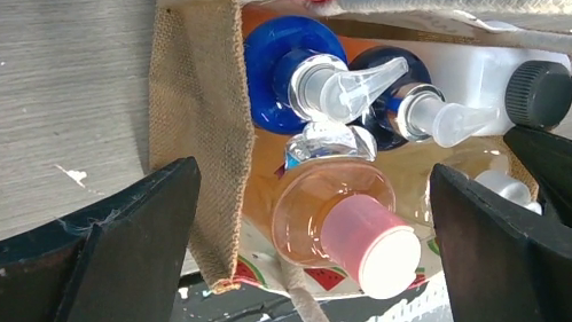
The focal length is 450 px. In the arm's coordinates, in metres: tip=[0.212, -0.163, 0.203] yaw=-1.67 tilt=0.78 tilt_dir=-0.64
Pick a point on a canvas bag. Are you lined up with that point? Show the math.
Canvas bag: pixel (198, 92)
Going straight down, the gripper lands at: (255, 128)
Error right in the picture ≈ -0.011 m
Error up in the picture ≈ 0.007 m
Picture right, in the arm's axes = (cos(yaw), sin(yaw)) = (cos(-1.67), sin(-1.67)) = (-0.099, -0.995)
Picture up, in the arm's axes = (-sin(yaw), cos(yaw)) = (0.995, -0.099)
Move = error right × picture right + error up × picture up = -0.011 × (-0.099, -0.995) + 0.007 × (0.995, -0.099) = (0.008, 0.010) m
Goal = tip + move = (0.212, -0.163) + (0.008, 0.010) = (0.220, -0.153) m
Length of the move = √(0.008² + 0.010²) = 0.013 m
Lined up (within 0.02 m)? 0.013 < 0.02, so yes
